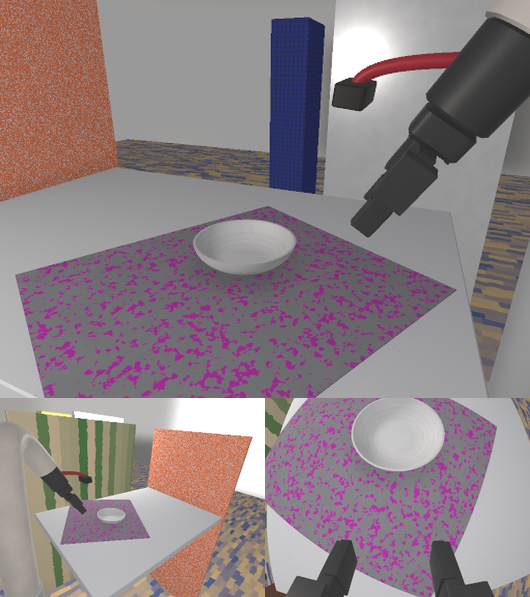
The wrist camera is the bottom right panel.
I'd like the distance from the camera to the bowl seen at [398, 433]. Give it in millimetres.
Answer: roughly 235 mm
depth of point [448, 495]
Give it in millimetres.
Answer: roughly 225 mm
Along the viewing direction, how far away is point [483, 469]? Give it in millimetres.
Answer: roughly 234 mm
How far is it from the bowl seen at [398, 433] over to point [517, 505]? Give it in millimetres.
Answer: roughly 269 mm
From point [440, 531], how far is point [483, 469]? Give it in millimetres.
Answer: roughly 140 mm
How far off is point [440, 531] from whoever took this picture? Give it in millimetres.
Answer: roughly 217 mm
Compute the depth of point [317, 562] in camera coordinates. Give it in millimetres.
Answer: roughly 206 mm
